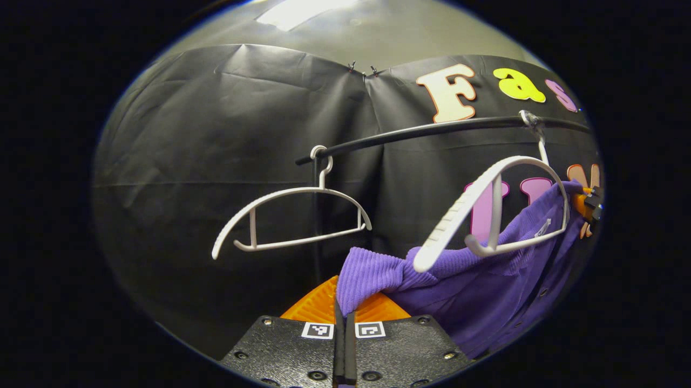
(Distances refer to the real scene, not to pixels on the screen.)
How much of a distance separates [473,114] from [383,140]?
463mm

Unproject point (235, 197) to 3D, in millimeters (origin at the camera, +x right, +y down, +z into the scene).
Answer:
(-237, -1, 320)

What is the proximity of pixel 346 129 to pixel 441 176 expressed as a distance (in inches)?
14.61

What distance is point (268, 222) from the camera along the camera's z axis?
36.4 cm

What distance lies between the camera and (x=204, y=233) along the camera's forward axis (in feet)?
0.90

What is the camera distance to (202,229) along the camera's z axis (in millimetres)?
271

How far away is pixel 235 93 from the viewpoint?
30.6cm

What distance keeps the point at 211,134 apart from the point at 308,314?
419 millimetres

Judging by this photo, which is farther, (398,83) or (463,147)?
(398,83)

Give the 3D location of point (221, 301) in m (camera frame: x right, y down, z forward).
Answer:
(-0.313, 0.300, 0.274)

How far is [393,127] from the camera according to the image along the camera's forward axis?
62.1 cm

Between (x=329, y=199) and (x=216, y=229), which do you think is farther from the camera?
(x=329, y=199)

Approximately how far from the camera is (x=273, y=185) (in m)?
0.38

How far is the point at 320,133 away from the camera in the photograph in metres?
0.48

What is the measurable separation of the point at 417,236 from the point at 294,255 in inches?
15.71

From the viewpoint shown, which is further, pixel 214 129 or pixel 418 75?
pixel 418 75

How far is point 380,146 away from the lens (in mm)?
628

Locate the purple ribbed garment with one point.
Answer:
(486, 291)
